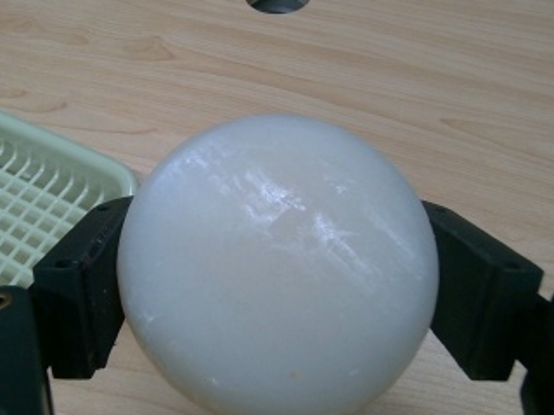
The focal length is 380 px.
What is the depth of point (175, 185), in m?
0.07
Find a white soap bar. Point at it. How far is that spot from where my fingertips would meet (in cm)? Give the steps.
Where the fingertips would meet: pixel (264, 229), depth: about 11.2 cm
White soap bar: pixel (277, 251), depth: about 6.8 cm
Forward = object depth - fingertip depth = 6.8 - 11.2 = -4.4 cm
Right of the fingertips: about -0.1 cm
Down from the fingertips: about 0.1 cm
Total distance = sqrt(forward^2 + right^2 + down^2) = sqrt((-4.4)^2 + (-0.1)^2 + 0.1^2) = 4.4 cm
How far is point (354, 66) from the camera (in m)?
0.24
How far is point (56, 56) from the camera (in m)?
0.26
